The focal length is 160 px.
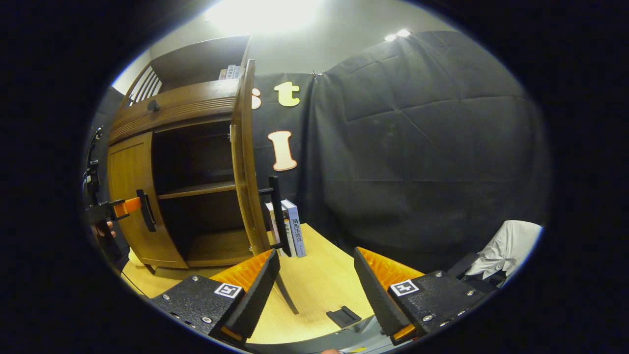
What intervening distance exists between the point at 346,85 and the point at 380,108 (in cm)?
37.8

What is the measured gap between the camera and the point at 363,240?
798 mm

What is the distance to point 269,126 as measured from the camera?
3.603 feet

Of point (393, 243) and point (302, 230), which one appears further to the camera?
point (302, 230)

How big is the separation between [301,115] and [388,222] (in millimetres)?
1098

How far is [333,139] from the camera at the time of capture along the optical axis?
0.964m

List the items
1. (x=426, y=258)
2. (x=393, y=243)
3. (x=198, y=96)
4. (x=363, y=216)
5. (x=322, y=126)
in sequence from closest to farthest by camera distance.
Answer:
(x=198, y=96) → (x=426, y=258) → (x=393, y=243) → (x=363, y=216) → (x=322, y=126)

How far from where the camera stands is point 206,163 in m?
0.577

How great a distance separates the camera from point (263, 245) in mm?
173

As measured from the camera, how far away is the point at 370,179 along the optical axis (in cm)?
75.2

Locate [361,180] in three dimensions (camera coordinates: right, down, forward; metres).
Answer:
(0.237, -0.001, 0.796)

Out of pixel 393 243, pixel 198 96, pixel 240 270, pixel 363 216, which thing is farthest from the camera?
pixel 363 216

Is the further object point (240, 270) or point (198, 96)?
point (198, 96)

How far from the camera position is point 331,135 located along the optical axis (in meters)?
0.979

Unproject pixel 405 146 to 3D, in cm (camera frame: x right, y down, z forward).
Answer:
(38.1, -16.7, 58.2)

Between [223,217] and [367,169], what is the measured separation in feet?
2.494

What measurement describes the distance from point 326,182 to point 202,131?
0.792 meters

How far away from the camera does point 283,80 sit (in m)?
1.120

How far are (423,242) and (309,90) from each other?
4.962ft

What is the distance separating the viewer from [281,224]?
21.9 cm

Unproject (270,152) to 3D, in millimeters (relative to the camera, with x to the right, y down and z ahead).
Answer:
(-335, -236, 1117)

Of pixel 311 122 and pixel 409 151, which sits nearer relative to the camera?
pixel 409 151

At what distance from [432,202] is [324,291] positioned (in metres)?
0.542
